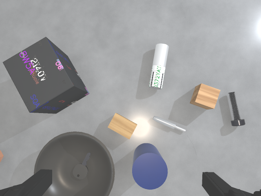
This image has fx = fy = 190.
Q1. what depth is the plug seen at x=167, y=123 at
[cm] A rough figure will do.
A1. About 30 cm.

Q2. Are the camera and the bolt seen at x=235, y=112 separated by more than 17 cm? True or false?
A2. true

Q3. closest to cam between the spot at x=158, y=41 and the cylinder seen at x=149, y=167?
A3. Pretty sure it's the cylinder seen at x=149, y=167.

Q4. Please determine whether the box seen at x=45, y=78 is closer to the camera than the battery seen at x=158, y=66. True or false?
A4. true

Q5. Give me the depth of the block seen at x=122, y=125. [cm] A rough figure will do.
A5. About 29 cm from the camera.

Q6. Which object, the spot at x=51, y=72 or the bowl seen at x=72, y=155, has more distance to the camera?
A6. Farther: the bowl seen at x=72, y=155

